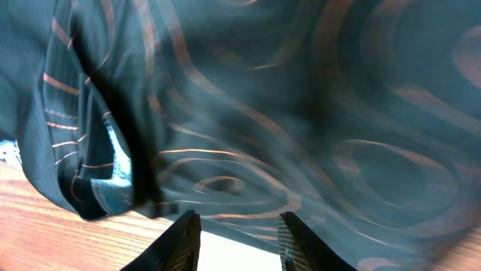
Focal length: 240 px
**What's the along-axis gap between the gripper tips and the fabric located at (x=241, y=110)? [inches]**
1.6

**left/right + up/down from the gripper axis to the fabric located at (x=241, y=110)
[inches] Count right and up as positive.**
[0.1, 1.3]

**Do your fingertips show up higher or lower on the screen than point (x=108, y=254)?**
higher

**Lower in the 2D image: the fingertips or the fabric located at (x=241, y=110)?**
the fingertips

